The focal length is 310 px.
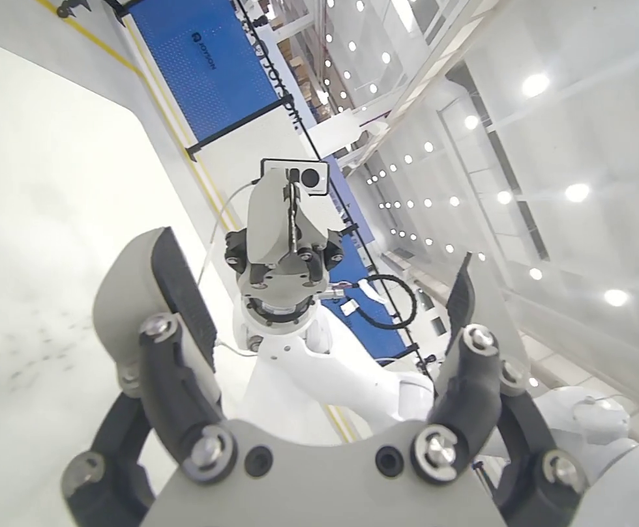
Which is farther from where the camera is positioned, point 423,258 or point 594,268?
point 423,258

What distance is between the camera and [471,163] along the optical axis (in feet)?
16.919

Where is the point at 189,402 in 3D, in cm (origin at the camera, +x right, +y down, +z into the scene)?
(-2.9, 3.2, 7.2)

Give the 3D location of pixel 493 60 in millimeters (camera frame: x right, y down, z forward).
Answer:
(2434, -2836, 3999)

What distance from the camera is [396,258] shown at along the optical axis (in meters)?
7.234

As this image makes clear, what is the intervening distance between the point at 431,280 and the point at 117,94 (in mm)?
6605

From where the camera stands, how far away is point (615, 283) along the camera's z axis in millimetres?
3936

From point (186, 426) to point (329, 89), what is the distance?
7259 millimetres

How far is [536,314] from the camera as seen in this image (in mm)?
5271

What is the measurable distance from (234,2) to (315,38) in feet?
13.017

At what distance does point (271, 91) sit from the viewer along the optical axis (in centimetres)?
283.0

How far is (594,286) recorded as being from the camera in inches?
165.66

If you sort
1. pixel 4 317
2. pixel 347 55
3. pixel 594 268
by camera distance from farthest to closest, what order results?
1. pixel 347 55
2. pixel 594 268
3. pixel 4 317

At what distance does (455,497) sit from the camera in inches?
2.23

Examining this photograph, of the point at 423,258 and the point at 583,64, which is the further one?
the point at 423,258

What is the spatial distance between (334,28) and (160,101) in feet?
15.375

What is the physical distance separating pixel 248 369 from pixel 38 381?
430mm

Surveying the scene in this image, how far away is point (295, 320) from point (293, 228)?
0.497 feet

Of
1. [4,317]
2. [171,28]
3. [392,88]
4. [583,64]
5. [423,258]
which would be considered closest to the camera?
[4,317]

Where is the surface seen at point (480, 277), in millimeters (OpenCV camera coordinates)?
(57, 5, 107)

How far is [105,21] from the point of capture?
2348mm

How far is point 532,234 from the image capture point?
4791 millimetres
